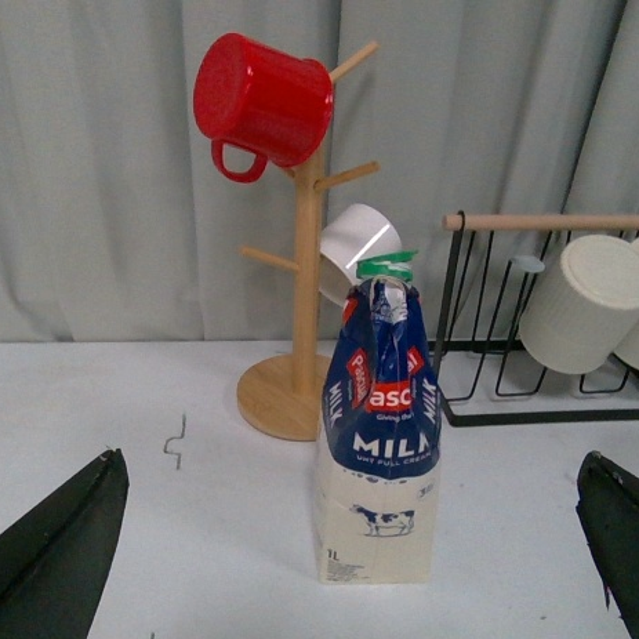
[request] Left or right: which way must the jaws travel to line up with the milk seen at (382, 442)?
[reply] Right
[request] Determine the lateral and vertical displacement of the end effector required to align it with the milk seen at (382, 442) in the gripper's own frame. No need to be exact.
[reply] 1 inch right, 5 inches down
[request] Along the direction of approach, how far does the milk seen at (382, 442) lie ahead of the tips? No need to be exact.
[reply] Approx. 5 inches
